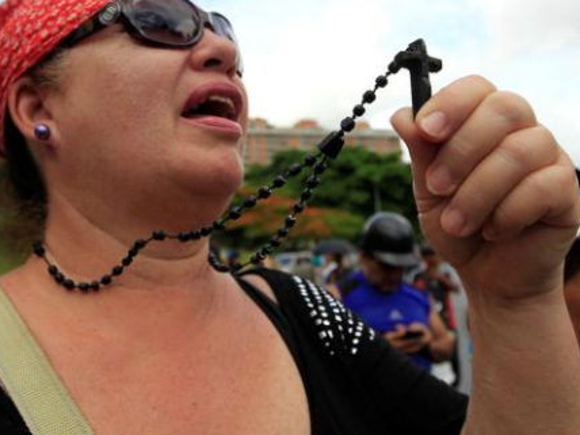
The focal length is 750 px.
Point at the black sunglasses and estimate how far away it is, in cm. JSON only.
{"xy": [157, 21], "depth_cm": 69.0}
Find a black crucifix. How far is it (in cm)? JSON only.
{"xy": [418, 71], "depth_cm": 47.1}
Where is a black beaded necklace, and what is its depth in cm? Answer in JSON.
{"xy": [309, 182], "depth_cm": 50.3}
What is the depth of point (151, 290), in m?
0.665
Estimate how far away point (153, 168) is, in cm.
63.5
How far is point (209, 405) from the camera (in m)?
0.605
